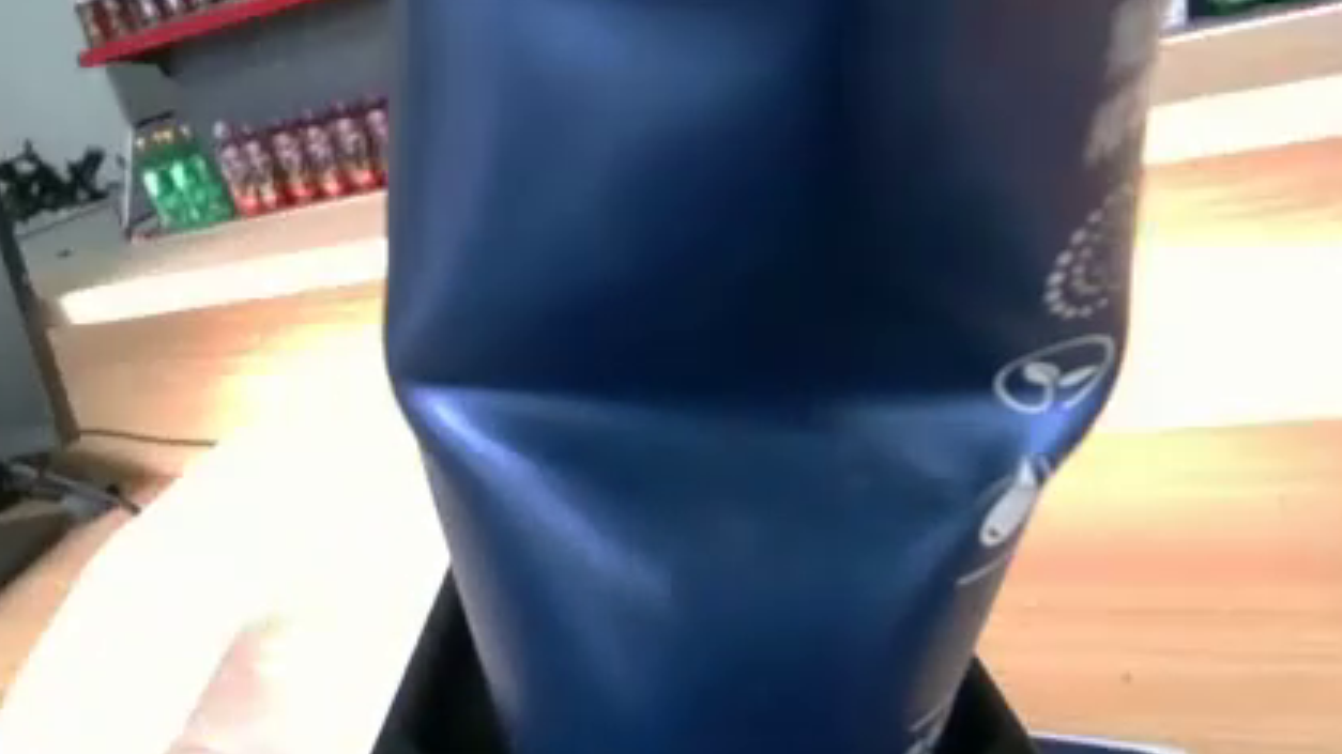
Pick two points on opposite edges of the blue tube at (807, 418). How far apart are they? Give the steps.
Real size ≈ 3.5 cm
Opposite edges: (403, 408), (1090, 426)
Apparent size = √((1090 − 403)² + (426 − 408)²) = 687 px
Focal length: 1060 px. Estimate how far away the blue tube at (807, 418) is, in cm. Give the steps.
Depth = focal length × real size ÷ apparent size = 1060 × 3.5 ÷ 687 = 5.4 cm
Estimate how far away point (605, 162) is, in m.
0.045
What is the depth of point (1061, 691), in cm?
38.2
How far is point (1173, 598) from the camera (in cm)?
40.7
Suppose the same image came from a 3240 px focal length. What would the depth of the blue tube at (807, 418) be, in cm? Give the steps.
Depth = focal length × real size ÷ apparent size = 3240 × 3.5 ÷ 687 = 16.5 cm
